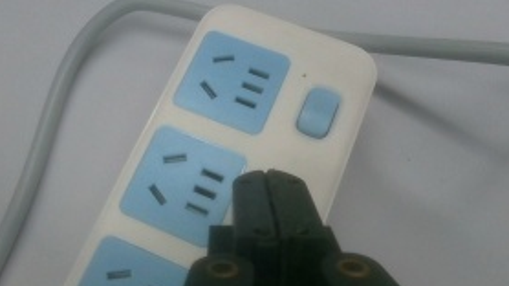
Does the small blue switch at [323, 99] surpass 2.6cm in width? No.
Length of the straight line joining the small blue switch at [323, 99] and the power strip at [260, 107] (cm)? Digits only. 2.2
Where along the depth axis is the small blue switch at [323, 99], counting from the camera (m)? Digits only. 0.142
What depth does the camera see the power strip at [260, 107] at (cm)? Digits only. 14.3
